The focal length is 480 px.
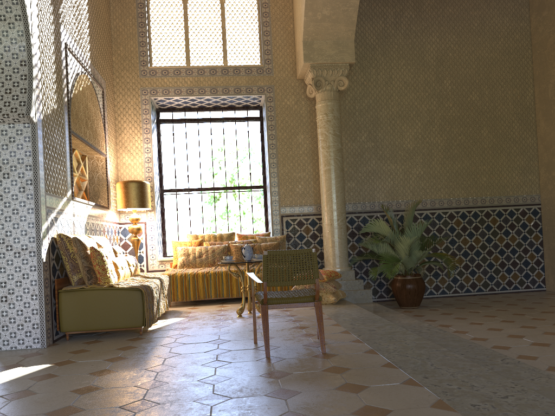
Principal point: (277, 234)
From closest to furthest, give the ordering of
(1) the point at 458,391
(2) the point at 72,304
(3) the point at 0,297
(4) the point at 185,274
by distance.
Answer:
(1) the point at 458,391 < (3) the point at 0,297 < (2) the point at 72,304 < (4) the point at 185,274

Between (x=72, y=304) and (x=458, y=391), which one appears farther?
(x=72, y=304)

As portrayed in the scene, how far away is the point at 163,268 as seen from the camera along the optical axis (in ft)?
38.3

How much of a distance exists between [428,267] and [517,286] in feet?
8.10

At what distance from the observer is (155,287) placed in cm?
800

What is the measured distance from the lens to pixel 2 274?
21.5 ft

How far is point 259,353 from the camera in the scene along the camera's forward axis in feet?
18.5

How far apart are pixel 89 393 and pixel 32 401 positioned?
1.54 ft

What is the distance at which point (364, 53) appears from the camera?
12.3 metres

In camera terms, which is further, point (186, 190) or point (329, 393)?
point (186, 190)

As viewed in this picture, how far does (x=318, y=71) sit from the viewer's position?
11077 mm

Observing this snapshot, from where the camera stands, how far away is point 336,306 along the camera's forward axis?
30.0ft

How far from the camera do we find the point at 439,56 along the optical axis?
12471 millimetres

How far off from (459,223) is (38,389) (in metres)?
10.7

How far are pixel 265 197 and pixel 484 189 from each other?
18.8 feet

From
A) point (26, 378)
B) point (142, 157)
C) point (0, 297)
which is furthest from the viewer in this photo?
point (142, 157)

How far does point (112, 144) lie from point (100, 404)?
27.3ft

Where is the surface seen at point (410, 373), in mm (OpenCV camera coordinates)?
(1246, 1305, 4512)

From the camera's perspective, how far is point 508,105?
41.5 ft

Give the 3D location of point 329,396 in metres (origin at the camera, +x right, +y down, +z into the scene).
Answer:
(0.43, 1.34, 3.96)

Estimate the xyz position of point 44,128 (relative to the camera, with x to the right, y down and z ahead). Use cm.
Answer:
(-340, -155, 700)

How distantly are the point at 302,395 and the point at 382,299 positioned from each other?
855cm

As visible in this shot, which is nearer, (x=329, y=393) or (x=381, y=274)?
(x=329, y=393)
